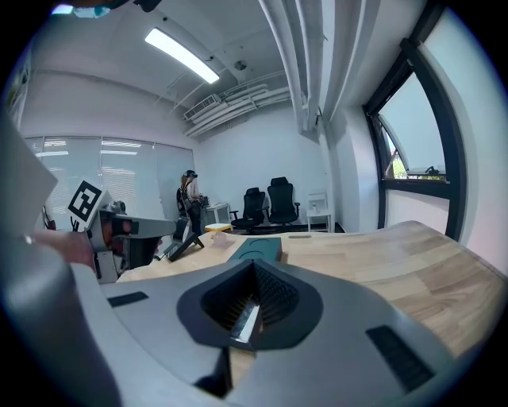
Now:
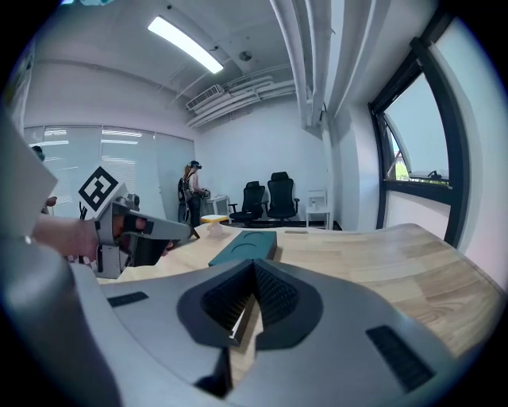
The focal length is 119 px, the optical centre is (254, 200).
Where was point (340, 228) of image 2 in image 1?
[343, 230]
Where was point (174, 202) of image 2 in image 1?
[174, 212]
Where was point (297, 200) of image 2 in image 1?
[297, 204]
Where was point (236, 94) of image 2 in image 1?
[232, 103]
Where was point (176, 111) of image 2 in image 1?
[174, 121]
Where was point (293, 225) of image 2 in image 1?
[295, 229]
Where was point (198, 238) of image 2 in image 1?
[203, 247]
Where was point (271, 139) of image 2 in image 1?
[268, 145]
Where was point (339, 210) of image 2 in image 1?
[340, 212]
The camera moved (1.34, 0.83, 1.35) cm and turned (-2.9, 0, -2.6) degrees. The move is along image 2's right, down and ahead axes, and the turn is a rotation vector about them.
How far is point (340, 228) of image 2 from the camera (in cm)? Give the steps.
Same point in image 1: (343, 230)
Lens distortion: too large to triangulate
Estimated depth ≈ 187.2 cm
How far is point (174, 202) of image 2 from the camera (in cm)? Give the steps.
Same point in image 1: (174, 212)
Lens distortion: too large to triangulate
Estimated depth ≈ 252.5 cm
